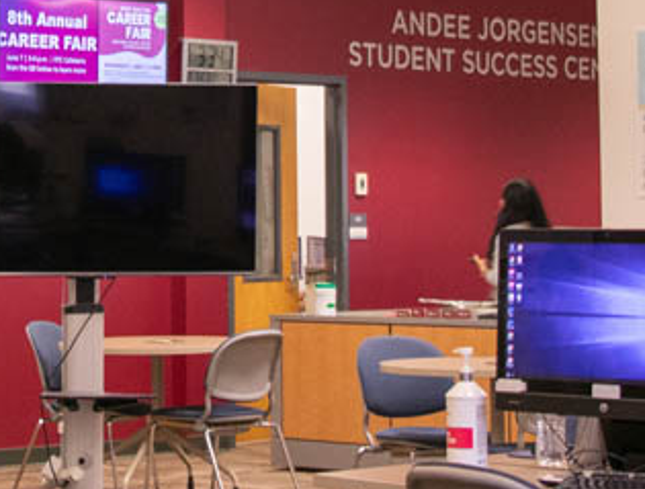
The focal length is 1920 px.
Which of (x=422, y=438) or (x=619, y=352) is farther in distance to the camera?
(x=422, y=438)

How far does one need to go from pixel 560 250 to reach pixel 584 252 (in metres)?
0.07

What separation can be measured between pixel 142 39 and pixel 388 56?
201cm

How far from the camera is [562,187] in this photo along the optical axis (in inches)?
553

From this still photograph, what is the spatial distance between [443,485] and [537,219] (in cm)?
592

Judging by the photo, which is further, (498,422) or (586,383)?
(498,422)

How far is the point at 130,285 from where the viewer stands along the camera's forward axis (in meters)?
11.9

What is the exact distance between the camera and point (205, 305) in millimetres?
12073

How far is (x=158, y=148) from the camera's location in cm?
729

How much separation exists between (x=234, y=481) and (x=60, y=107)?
9.56ft

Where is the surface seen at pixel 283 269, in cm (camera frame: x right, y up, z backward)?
(-26, -16, -1272)

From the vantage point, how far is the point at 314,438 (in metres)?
10.8

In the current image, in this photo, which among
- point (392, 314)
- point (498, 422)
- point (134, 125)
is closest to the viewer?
point (134, 125)

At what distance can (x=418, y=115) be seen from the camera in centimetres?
1321

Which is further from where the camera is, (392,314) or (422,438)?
(392,314)

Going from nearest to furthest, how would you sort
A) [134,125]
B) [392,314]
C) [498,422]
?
[134,125] → [498,422] → [392,314]

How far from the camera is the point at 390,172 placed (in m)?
13.0

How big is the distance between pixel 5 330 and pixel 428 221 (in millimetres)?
3293

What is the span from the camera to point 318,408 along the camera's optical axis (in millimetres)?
10734

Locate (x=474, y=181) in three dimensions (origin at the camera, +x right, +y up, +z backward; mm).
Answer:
(1071, 449, -13525)

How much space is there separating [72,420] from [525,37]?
7.22m

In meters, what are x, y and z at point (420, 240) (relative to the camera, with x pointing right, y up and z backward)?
(0.68, 0.03, -13.22)

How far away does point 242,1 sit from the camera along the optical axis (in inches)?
483
